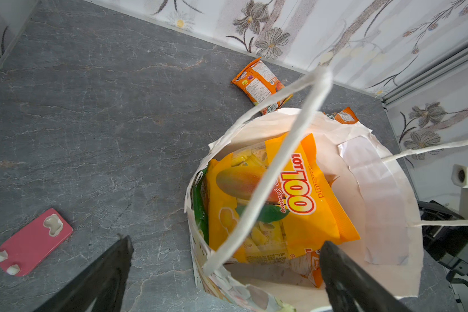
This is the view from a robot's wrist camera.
**Question:** The pink card at 22,252: nearer than 8 inches to the end effector's fingertips?
**Answer:** No

**Question:** Tool tip moves 2 inches along its heading. Still short of the green packet at 201,216 afterwards?
**Answer:** Yes

**Question:** Is the green packet at 201,216 sitting left or right of the fingertips? Tell me briefly.
**Answer:** My answer: left.

